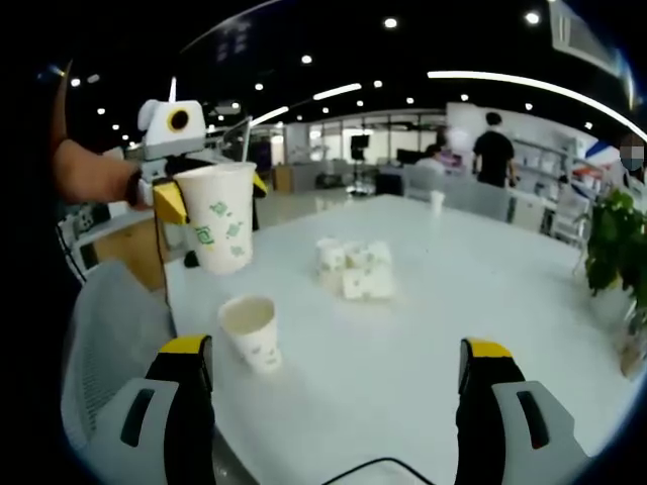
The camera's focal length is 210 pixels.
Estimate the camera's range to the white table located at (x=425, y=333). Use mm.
About 287 mm from the camera.
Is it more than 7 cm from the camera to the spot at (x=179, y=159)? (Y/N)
Y
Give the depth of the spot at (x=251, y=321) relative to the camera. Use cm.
It's about 24.4 cm away.
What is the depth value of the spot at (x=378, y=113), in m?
Roughly 5.285 m.
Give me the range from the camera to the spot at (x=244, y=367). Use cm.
Depth: 23.7 cm.
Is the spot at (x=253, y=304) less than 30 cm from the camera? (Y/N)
Y
